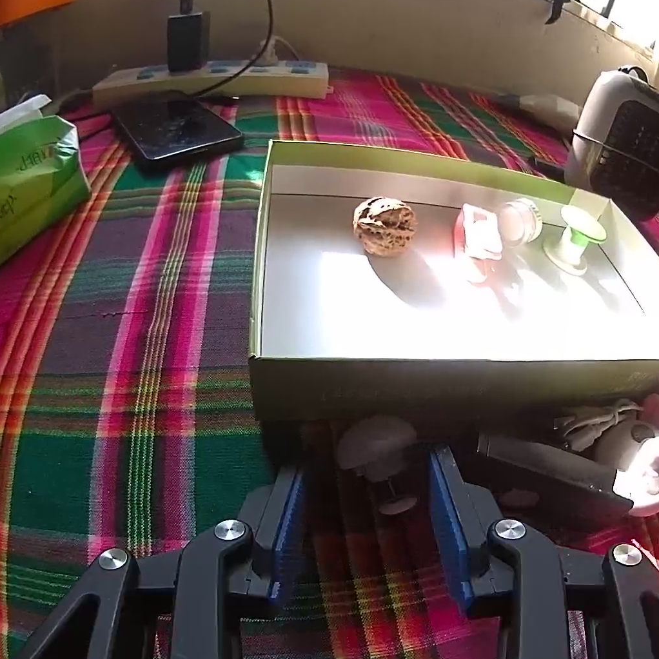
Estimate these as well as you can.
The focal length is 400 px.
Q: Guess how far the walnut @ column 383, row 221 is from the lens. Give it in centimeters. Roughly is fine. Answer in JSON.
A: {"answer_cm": 18}
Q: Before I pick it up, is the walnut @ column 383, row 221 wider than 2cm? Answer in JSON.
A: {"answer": true}
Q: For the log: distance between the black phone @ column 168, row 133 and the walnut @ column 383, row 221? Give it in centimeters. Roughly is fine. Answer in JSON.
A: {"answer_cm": 19}
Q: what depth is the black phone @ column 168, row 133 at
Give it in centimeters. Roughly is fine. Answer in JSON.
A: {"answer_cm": 23}
